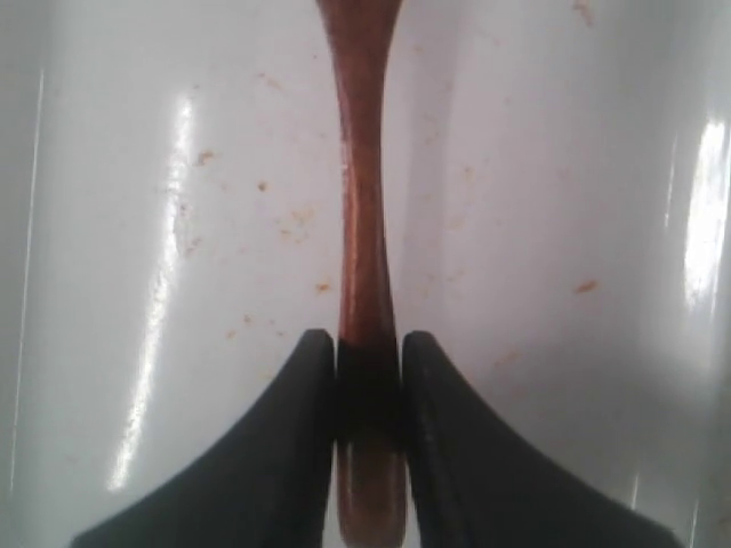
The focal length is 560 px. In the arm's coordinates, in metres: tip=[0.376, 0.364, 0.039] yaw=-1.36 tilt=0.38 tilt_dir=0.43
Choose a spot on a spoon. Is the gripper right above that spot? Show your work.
Spoon: pixel (363, 206)
Where the gripper would land: (361, 399)
Gap right in the picture ≈ 0.000 m
Gap up in the picture ≈ 0.040 m
Picture right, in the arm's axes = (cos(yaw), sin(yaw)) = (cos(-1.36), sin(-1.36)) = (0.209, -0.978)
Picture up, in the arm's axes = (-sin(yaw), cos(yaw)) = (0.978, 0.209)
Move = gap right * picture right + gap up * picture up = 0.000 * (0.209, -0.978) + 0.040 * (0.978, 0.209) = (0.039, 0.008) m
Goal = tip + move = (0.376, 0.364) + (0.039, 0.008) = (0.415, 0.372) m
Length of the move = sqrt(0.039^2 + 0.008^2) = 0.040 m
Lined up (within 0.02 m)? 0.040 >= 0.02, so no
